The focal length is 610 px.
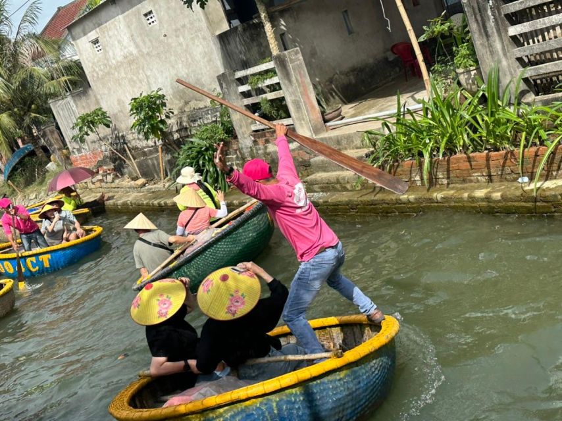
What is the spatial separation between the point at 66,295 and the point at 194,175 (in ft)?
12.7

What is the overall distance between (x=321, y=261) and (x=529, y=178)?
3837 millimetres

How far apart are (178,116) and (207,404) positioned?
12699 mm

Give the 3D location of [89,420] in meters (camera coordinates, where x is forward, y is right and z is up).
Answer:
(5.93, -1.87, -2.06)

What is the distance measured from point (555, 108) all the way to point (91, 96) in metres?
16.0

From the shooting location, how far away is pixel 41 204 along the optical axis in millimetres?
18266

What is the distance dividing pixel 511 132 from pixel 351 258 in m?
2.62

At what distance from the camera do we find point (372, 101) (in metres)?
13.2

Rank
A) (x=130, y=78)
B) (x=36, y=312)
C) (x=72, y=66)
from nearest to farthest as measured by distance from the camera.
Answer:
(x=36, y=312) < (x=130, y=78) < (x=72, y=66)

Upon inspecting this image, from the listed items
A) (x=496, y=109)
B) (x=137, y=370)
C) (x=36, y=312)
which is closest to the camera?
(x=137, y=370)

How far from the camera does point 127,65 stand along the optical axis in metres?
17.3

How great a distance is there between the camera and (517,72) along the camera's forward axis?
8344 mm

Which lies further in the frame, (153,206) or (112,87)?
(112,87)

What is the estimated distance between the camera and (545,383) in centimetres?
448

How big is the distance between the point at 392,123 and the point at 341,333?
15.0ft

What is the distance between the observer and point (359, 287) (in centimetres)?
715

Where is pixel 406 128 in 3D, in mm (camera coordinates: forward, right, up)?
(9055, 1874, 1225)

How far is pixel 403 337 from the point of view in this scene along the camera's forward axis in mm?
5730

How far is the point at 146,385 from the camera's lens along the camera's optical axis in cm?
491

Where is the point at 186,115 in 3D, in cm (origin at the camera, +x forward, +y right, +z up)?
(1541, -240, 242)

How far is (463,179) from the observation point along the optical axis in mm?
8281

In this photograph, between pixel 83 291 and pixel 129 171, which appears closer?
pixel 83 291
